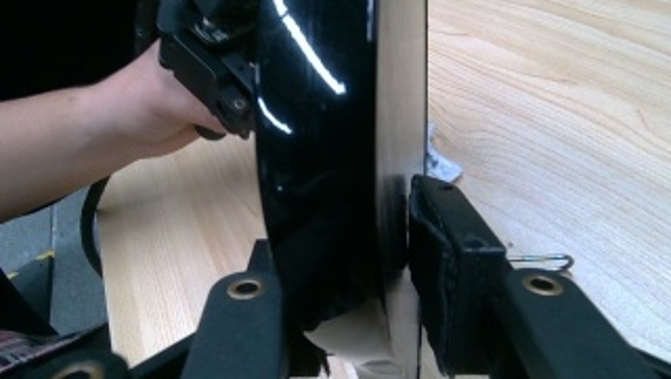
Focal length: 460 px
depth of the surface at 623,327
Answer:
20.2 centimetres
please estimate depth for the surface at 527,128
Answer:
29.7 centimetres
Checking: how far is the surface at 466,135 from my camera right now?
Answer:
31.2 centimetres
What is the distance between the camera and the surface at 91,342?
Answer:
42.9 centimetres
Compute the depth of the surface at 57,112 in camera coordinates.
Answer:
29.4 centimetres
